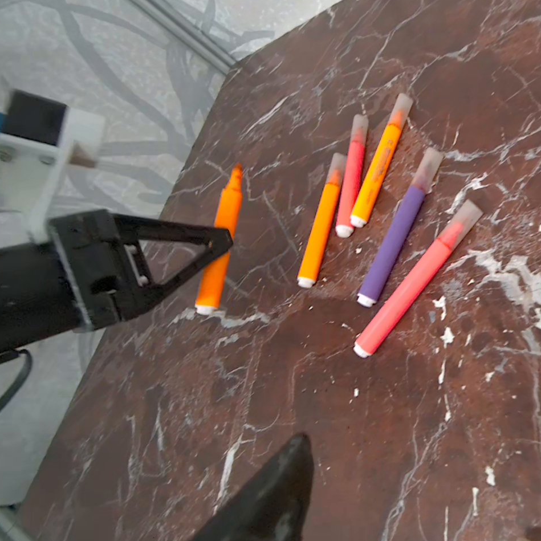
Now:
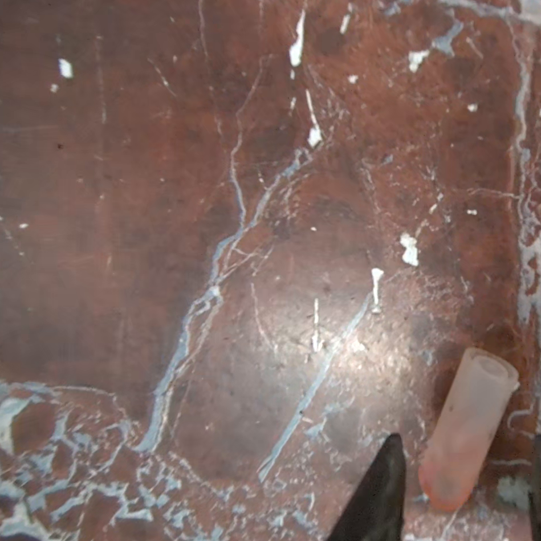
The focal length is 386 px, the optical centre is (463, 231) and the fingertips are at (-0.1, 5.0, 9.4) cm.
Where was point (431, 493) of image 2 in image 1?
out of view
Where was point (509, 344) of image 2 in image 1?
out of view
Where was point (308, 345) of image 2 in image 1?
[442, 537]
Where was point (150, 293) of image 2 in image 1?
[373, 505]
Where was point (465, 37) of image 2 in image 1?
[508, 364]
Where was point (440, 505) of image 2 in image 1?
out of view
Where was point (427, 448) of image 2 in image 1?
out of view
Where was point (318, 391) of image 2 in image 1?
out of view
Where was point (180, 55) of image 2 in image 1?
[398, 382]
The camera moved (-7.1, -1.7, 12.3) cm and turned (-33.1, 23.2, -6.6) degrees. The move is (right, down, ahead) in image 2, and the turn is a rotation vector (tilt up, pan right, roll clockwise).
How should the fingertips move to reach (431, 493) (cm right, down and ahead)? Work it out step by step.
In image 1: out of view, so can't triangulate
Depth by eye ≈ 10.2 cm
Right of the camera ≈ -0.8 cm
Down from the camera ≈ 6.5 cm
From the fingertips = (right, down, depth) - fingertips = (-0.8, 6.5, 10.2) - (-0.1, 5.0, 9.4) = (-0.7, 1.5, 0.8) cm
Would the fingertips close on that exact spot? maybe
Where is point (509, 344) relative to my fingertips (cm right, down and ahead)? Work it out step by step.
In image 1: out of view, so can't triangulate
Depth by eye ≈ 10.9 cm
Right of the camera ≈ 1.3 cm
Down from the camera ≈ 3.0 cm
From the fingertips = (right, down, depth) - fingertips = (1.3, 3.0, 10.9) - (-0.1, 5.0, 9.4) = (1.4, -2.0, 1.5) cm
Would the fingertips close on that exact spot? no
